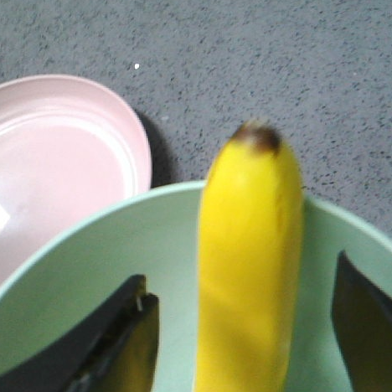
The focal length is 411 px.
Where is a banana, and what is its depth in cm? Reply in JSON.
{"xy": [250, 250], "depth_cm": 13.9}
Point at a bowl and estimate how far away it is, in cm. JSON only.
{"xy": [71, 275], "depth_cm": 18.6}
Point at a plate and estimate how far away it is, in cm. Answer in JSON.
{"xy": [45, 157], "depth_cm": 31.1}
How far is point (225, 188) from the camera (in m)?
0.14
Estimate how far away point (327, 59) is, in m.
0.33
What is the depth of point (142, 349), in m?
0.10
